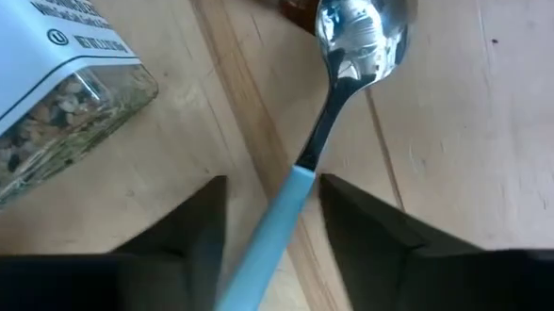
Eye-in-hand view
Input: Which half, top or bottom, does the jar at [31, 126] occupy after the frame is given a three-quarter turn clockwise?
Output: Bottom.
Input: With x counting up from the image's left edge, would assigning the jar's x to the teal handle by mistake give an x that is too large or too small?
Output: Too small.
Input: Under the convention that brightness falls off with distance from the lens in a depth image, which object shows up more brightly, the jar or the teal handle?
Output: The jar.
